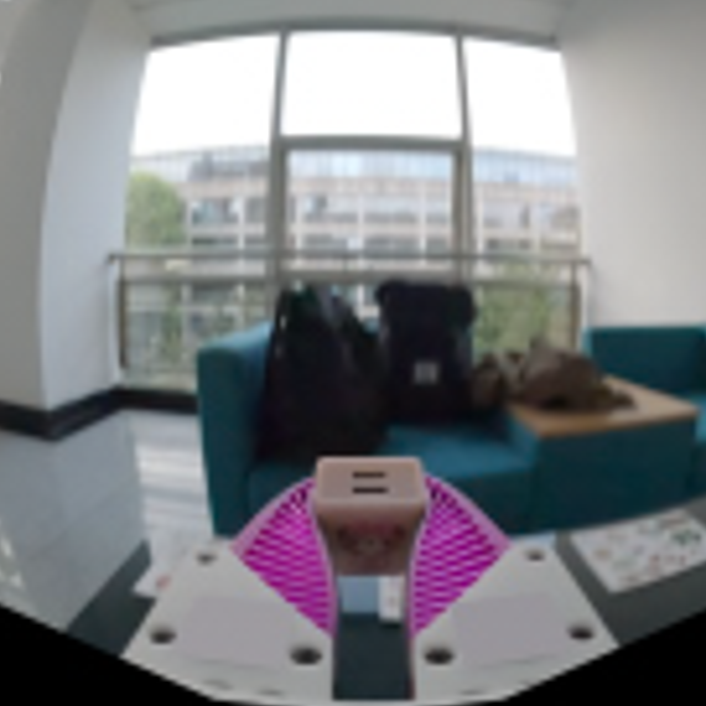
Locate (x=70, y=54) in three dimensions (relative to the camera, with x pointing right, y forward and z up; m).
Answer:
(-1.756, 1.886, 1.750)

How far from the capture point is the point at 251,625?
0.076 metres

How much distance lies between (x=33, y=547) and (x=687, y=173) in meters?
2.959

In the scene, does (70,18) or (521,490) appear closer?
(521,490)

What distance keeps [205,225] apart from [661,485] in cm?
298.5

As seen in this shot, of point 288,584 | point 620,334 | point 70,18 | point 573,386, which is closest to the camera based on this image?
point 288,584

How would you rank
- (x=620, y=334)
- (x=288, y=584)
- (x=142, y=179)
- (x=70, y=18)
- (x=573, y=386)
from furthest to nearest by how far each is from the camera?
(x=142, y=179), (x=70, y=18), (x=620, y=334), (x=573, y=386), (x=288, y=584)

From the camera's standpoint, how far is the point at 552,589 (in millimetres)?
82

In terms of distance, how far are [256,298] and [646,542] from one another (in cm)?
274.4

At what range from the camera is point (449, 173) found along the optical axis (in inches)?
111.22

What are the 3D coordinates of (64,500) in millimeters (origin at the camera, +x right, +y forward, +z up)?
(-1207, 1554, -660)

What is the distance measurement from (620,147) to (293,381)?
218.8cm

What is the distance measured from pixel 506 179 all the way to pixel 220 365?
2514 millimetres

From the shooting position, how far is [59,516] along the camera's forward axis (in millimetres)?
1428

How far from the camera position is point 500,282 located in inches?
111.89

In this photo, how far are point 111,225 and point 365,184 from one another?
1.811 metres

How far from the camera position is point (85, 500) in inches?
62.89

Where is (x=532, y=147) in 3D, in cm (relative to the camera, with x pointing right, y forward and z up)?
(124.1, 272.7, 138.7)

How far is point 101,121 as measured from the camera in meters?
2.400

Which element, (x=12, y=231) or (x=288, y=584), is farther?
(x=12, y=231)

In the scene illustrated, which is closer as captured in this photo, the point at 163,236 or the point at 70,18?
the point at 70,18

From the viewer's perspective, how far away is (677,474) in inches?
38.37

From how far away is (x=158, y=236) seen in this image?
2977 millimetres
